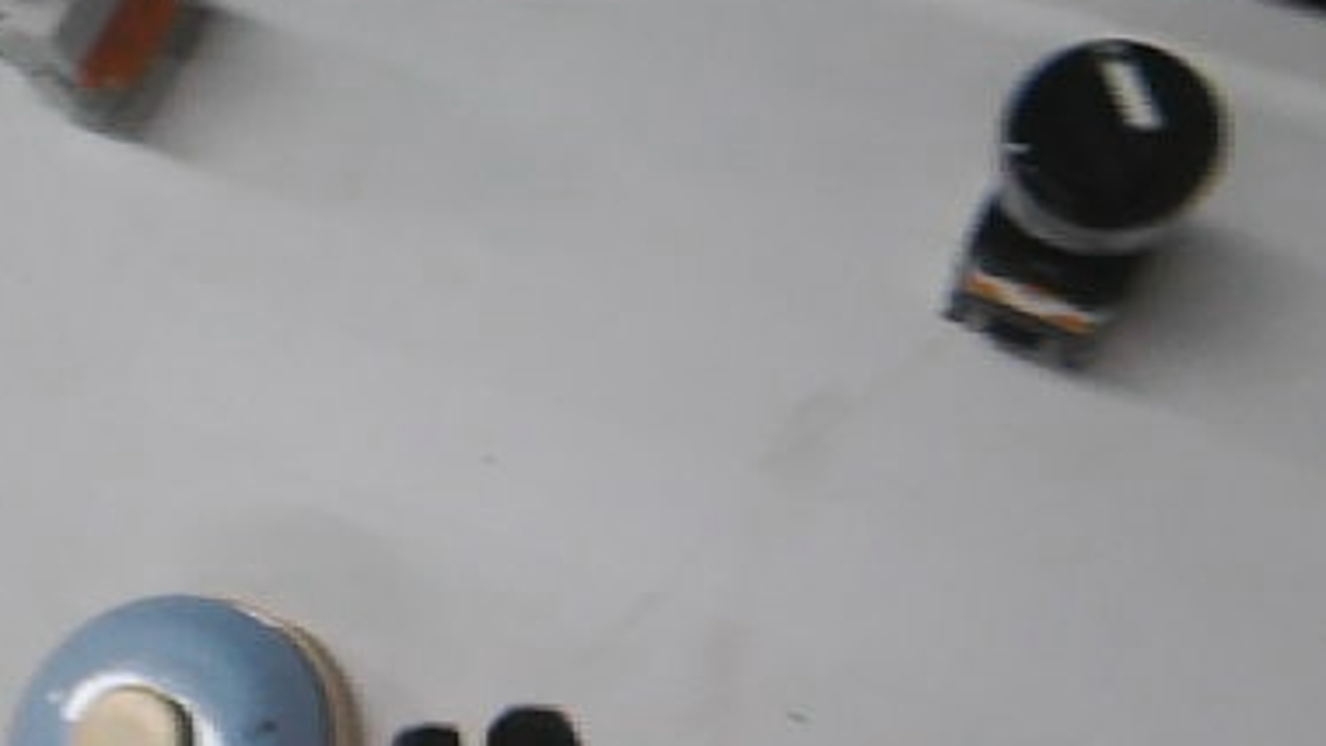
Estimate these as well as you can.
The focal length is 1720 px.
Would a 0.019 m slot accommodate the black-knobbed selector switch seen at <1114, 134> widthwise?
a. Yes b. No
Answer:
b
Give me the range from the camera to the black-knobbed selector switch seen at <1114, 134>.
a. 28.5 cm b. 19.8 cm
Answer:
a
